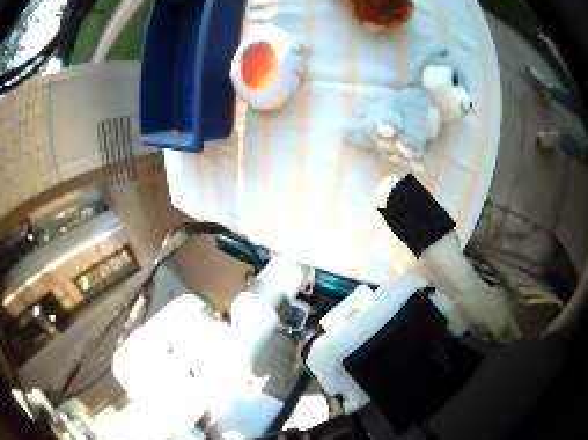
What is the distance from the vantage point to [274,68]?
166 mm

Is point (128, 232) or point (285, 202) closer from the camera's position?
point (285, 202)

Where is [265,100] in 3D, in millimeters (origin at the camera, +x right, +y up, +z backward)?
(-36, 159, -202)

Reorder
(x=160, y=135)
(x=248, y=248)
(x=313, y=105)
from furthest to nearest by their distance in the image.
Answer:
1. (x=248, y=248)
2. (x=160, y=135)
3. (x=313, y=105)

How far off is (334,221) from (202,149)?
0.237 m

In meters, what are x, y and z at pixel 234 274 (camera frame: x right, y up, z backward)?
(-0.713, -0.680, -2.054)

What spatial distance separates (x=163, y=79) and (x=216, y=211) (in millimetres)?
356

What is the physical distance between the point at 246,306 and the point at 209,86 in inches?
14.69

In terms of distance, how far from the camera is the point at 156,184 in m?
2.079

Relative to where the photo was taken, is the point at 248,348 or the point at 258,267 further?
the point at 258,267

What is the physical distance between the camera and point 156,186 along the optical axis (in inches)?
83.09

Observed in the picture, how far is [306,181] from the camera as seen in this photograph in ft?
0.923

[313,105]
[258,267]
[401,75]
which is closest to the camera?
[401,75]

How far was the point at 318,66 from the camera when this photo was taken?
19.2cm

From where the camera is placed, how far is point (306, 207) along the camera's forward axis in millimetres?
301

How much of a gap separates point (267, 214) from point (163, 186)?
2.446 m

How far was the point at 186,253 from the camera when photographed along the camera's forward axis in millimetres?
2508

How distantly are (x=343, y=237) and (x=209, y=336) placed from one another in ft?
0.898

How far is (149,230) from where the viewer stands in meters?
3.032

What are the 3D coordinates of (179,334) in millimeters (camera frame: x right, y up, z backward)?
(-174, -186, -213)

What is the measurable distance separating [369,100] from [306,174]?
0.142 meters

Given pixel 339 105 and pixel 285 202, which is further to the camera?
pixel 285 202

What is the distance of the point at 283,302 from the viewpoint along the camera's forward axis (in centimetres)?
34.5
